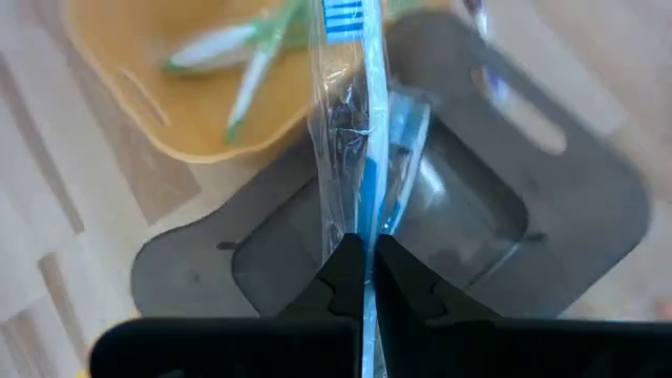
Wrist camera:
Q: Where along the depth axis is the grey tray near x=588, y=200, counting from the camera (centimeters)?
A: 21.2 cm
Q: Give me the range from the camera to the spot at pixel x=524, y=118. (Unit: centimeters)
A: 22.4 cm
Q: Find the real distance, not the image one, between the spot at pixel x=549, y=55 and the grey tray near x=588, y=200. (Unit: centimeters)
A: 10.0 cm
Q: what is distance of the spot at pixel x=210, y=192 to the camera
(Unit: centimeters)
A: 24.2 cm
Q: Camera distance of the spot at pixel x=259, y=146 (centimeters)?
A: 18.2 cm
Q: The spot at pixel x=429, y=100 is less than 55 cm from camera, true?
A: yes
